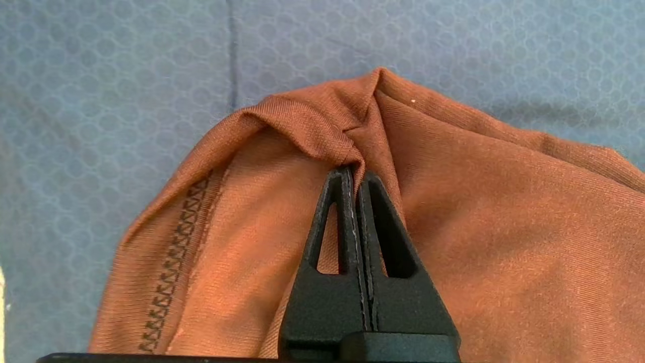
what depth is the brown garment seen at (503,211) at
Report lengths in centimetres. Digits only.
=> 11.4
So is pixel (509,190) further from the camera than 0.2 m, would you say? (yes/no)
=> No
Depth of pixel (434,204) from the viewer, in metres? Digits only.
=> 0.120
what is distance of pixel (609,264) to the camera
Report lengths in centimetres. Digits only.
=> 11.3
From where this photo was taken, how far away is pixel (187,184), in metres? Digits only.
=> 0.120
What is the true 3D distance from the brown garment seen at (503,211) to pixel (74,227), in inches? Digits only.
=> 6.2
